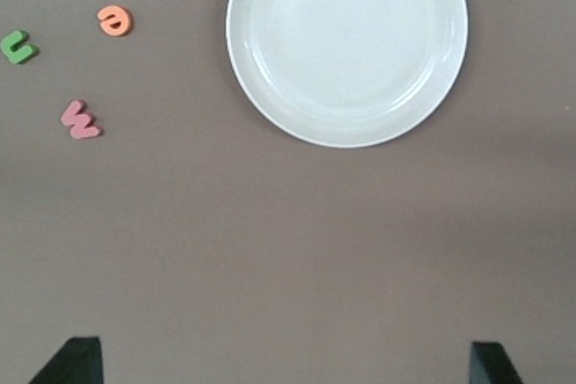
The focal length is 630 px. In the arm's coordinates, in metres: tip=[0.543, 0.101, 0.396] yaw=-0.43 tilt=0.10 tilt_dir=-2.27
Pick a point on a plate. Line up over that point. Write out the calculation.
Plate: at (346, 21)
Where the gripper would land: (327, 101)
Offset right in the image ≈ 0.017 m
Offset up in the image ≈ 0.069 m
Image right, in the arm's axes = (cos(yaw), sin(yaw)) = (cos(-0.43), sin(-0.43)) = (0.909, -0.417)
Image up, in the arm's axes = (-sin(yaw), cos(yaw)) = (0.417, 0.909)
Move = offset right × image right + offset up × image up = 0.017 × (0.909, -0.417) + 0.069 × (0.417, 0.909) = (0.044, 0.056) m
Goal = tip + move = (0.543, 0.101) + (0.044, 0.056) = (0.587, 0.157) m
Length of the move = √(0.044² + 0.056²) = 0.071 m
Lined up before the move (within 0.02 m)? 0.071 ≥ 0.02, so no
